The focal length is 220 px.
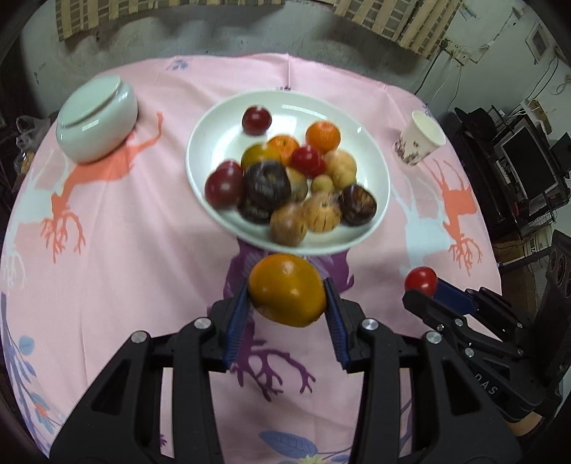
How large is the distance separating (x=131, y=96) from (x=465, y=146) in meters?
1.377

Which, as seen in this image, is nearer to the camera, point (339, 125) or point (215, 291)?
point (215, 291)

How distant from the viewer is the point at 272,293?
0.322 feet

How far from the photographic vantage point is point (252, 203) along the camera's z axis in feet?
0.687

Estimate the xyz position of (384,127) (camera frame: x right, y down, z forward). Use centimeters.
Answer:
(18.6, -18.6, 35.2)

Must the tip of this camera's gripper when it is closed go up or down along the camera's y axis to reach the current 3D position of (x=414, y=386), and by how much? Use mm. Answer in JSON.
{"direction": "down", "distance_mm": 27}

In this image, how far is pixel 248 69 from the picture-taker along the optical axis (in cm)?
34.0

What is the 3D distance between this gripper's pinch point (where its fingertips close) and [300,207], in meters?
0.087

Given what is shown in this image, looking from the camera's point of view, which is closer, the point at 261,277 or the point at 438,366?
the point at 438,366

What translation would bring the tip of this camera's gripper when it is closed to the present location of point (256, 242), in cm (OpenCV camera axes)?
(-2.6, -2.1, 6.2)

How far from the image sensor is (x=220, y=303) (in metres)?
0.093

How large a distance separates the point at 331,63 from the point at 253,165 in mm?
895

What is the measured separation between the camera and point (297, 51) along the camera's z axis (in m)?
0.690

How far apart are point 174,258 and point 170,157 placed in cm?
13.1

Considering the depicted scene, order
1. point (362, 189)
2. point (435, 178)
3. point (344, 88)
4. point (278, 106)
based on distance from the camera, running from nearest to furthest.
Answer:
point (362, 189), point (278, 106), point (435, 178), point (344, 88)

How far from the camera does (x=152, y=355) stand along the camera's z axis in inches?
2.42

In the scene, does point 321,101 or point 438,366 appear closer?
point 438,366

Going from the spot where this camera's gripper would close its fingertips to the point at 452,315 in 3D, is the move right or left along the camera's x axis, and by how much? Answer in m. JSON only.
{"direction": "right", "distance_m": 0.113}

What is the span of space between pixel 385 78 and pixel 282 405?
1.194 metres

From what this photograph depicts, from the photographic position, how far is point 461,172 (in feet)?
1.210

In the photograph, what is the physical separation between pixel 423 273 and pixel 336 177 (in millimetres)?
140

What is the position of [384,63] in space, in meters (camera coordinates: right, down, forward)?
(0.449, -0.743, 0.718)

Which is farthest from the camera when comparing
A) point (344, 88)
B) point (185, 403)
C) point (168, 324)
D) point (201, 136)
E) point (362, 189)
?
point (344, 88)

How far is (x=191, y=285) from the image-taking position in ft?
0.626

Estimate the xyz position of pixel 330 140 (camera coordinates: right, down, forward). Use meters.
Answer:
(0.057, -0.111, 0.262)

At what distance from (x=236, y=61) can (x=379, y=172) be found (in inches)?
14.05

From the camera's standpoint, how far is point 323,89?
35.1cm
